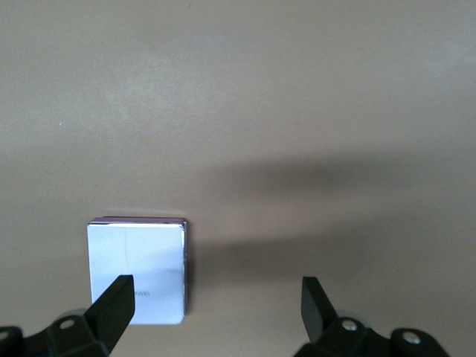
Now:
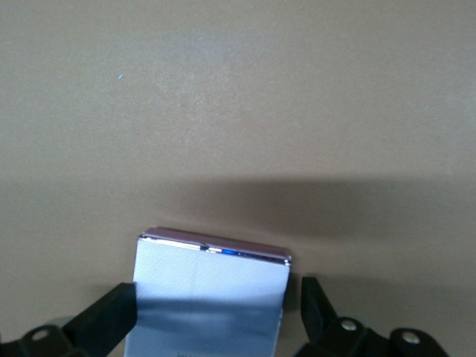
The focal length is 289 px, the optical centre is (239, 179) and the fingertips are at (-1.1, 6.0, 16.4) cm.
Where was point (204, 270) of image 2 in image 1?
[131, 237]
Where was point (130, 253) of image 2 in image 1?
[84, 236]
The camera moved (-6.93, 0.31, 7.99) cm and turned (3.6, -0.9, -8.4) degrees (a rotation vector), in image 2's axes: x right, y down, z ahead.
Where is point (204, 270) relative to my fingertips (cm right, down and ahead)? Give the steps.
Same point in image 1: (131, 237)
Lens distortion: small
With the camera's turn undone = (131, 237) rotated by (-3.6, 0.9, 8.4) degrees = (126, 239)
Parallax in x = 126 - 204 = -78 px
Pixels from centre = 126 - 239 = -113 px
Depth = (focal length * move right - pixels from centre * move ahead) / parallax = (289 * (-6.93) - (-113) * 7.99) / (-78) = (-2002.77 - (-902.87)) / (-78) = -1099.9 / (-78) = 14.1 cm
Right of the camera = (x - centre x) * depth / focal length = (204 - 239) * 14.1 / 289 = -1.7 cm
Down from the camera = (y - centre y) * depth / focal length = (270 - 179) * 14.1 / 289 = 4.4 cm
Offset = (right, down, depth) - fingertips = (-1.7, 4.4, 14.1) - (-1.1, 6.0, 16.4) = (-0.6, -1.6, -2.3) cm
If I closed now, would that point be between the fingertips? maybe
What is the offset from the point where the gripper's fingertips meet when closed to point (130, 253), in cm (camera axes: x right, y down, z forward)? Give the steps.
Same point in image 1: (84, 236)
Lens distortion: small
With the camera's turn undone = (84, 236) rotated by (-3.6, 0.9, 8.4) degrees = (80, 231)
Parallax in x = 80 - 130 = -50 px
Pixels from centre = 80 - 239 = -159 px
Depth = (focal length * move right - pixels from centre * move ahead) / parallax = (289 * (-6.93) - (-159) * 7.99) / (-50) = (-2002.77 - (-1270.41)) / (-50) = -732.36 / (-50) = 14.6 cm
Right of the camera = (x - centre x) * depth / focal length = (130 - 239) * 14.6 / 289 = -5.5 cm
Down from the camera = (y - centre y) * depth / focal length = (253 - 179) * 14.6 / 289 = 3.7 cm
Offset = (right, down, depth) - fingertips = (-5.5, 3.7, 14.6) - (-1.1, 6.0, 16.4) = (-4.4, -2.3, -1.8) cm
If I closed now, would that point be between the fingertips? no
